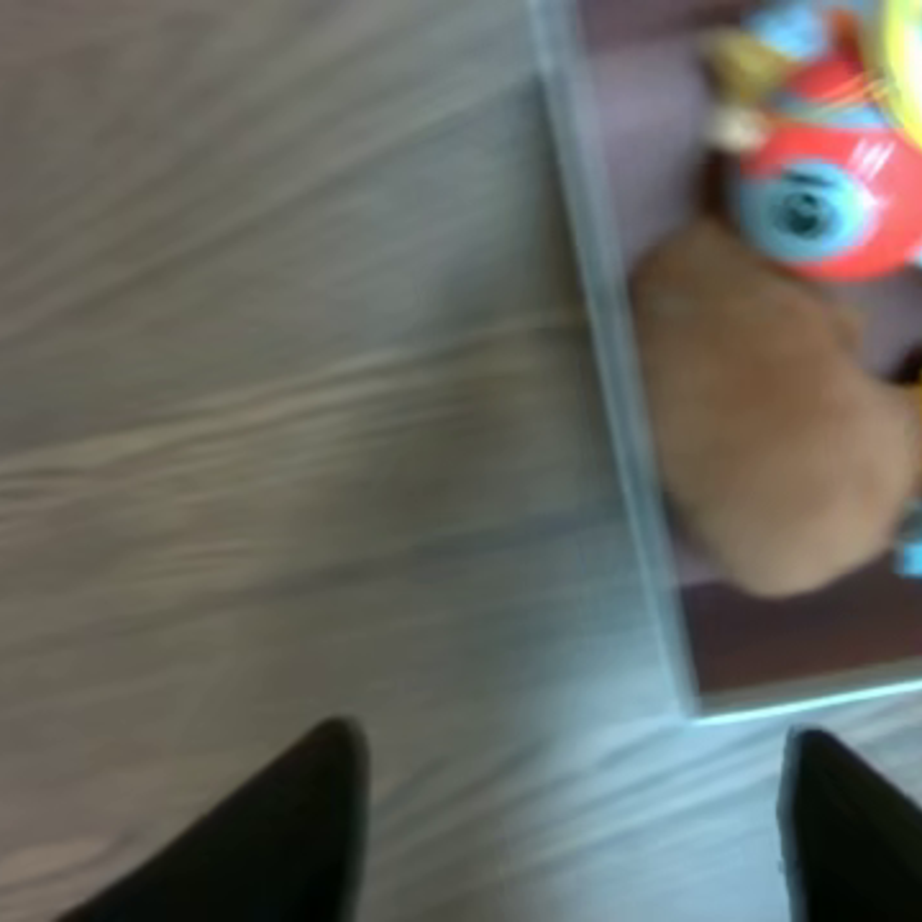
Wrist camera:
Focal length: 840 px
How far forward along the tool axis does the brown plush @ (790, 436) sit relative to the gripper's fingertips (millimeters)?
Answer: Around 122 millimeters.
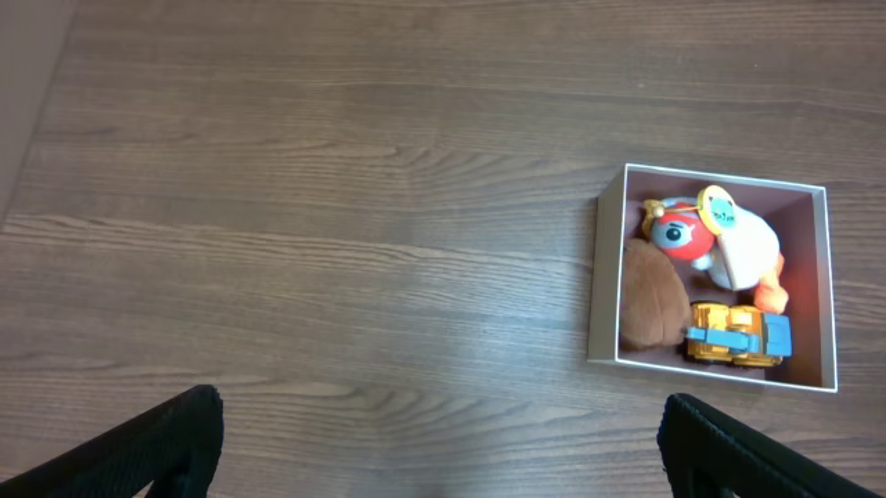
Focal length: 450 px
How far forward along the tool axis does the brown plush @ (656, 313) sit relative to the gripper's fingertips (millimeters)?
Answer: Around 274 millimeters.
